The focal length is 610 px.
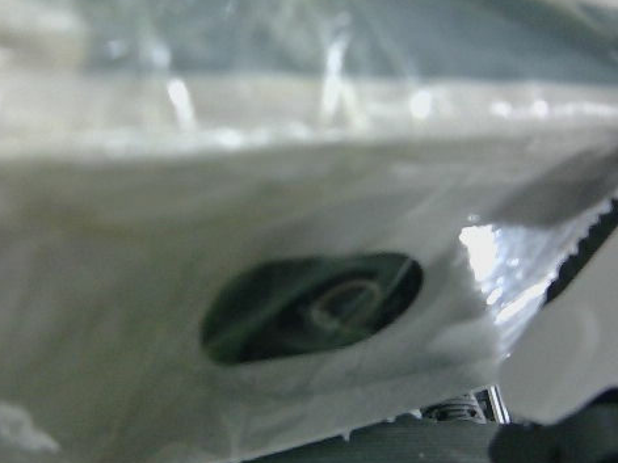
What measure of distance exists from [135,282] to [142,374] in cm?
2.6

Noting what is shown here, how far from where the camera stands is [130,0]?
0.101m

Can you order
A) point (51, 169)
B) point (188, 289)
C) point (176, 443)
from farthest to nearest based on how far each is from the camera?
point (176, 443) > point (188, 289) > point (51, 169)

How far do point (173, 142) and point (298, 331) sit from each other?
5.2cm

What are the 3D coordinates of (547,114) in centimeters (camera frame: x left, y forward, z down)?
(-4.0, 10.2, -2.0)

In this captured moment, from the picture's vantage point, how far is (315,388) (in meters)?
0.141

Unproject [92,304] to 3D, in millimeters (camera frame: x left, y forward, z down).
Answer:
(38, 107, 13)

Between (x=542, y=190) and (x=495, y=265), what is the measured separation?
0.070ft

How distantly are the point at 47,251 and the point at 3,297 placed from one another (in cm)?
1.2

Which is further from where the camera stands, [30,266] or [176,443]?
[176,443]

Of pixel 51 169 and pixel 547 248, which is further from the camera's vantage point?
pixel 547 248

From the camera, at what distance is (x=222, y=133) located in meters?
0.092

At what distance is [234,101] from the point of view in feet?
0.313

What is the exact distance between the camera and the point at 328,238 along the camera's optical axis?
0.110 meters

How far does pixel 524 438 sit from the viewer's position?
0.097m

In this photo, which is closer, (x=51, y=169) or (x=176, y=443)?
(x=51, y=169)

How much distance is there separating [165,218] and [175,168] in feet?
0.035

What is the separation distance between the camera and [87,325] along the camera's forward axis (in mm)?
110

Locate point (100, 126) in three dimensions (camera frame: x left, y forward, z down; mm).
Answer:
(31, 89, -15)

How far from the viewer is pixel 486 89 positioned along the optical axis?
103mm

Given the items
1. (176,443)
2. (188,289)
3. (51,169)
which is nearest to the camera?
(51,169)

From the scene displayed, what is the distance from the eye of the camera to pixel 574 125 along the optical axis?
0.104 meters

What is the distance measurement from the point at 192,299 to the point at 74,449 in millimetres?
51
